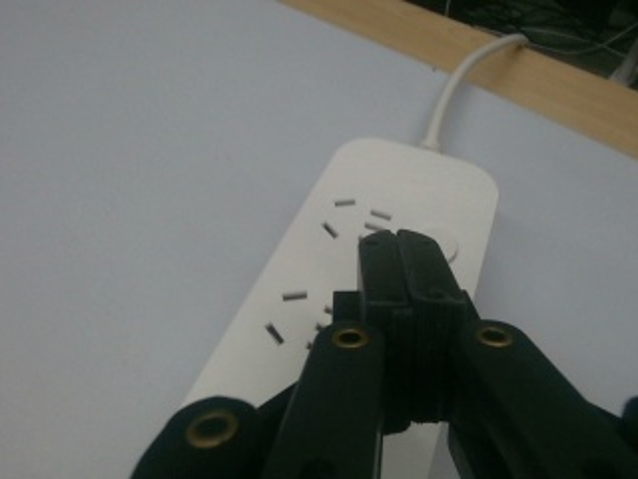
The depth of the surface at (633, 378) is 14.9 centimetres.
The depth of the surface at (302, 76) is 26.3 centimetres.
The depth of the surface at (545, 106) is 27.2 centimetres.
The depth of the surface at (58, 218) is 20.1 centimetres.
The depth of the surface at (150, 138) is 23.2 centimetres.
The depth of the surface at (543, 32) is 156.4 centimetres.
